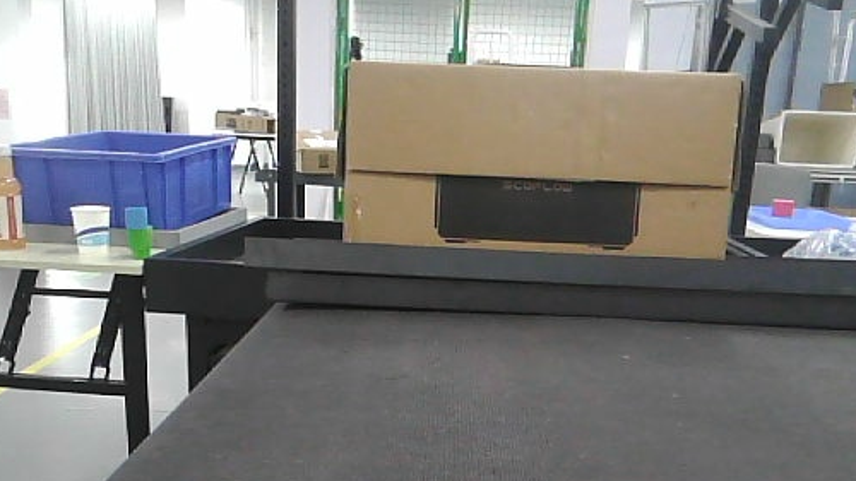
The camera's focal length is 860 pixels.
nearer the camera? the blue bin or the cardboard box at (588, 161)
cardboard box

What size is the cardboard box at (588, 161) along its longest edge, in cm? Round it.
46

Quick one: is the cardboard box at (588, 161) under 30 centimeters wide? Reply YES or NO.
YES.

Depth reading at the bottle at (2, 187), in cm? Round it.
150

